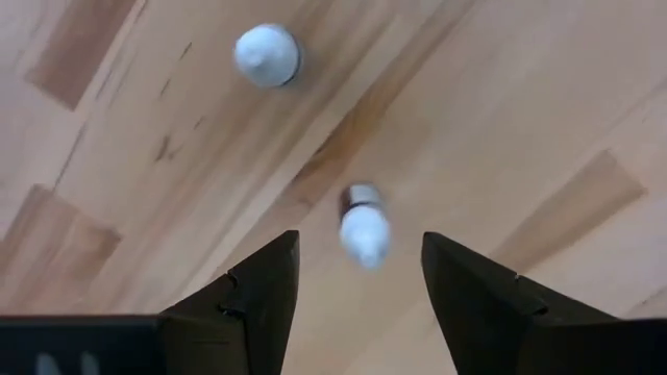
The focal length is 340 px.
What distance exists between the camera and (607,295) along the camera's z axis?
0.572 feet

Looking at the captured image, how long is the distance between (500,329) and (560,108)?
0.115 metres

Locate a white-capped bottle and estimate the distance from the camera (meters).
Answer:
(364,227), 0.120 meters

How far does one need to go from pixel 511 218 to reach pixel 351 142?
8.4cm

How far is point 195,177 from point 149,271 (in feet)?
0.187

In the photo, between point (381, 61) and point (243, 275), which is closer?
point (243, 275)

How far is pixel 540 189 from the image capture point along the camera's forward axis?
0.153 meters

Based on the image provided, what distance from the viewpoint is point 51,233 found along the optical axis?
15.8cm

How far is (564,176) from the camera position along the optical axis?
15.1cm

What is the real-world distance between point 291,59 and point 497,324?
0.087 metres

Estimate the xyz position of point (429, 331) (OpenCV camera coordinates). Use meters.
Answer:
(0.051, 0.076, 0.181)

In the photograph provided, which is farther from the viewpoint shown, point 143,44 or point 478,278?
point 143,44

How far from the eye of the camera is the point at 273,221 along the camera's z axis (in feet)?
0.516

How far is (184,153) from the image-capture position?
14.5cm

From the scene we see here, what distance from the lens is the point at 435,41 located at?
131mm

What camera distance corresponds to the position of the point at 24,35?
0.128m

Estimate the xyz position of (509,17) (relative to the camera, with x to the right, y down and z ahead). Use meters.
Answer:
(0.066, -0.066, 0.128)

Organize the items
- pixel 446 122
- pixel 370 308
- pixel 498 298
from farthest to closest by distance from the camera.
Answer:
pixel 370 308
pixel 446 122
pixel 498 298
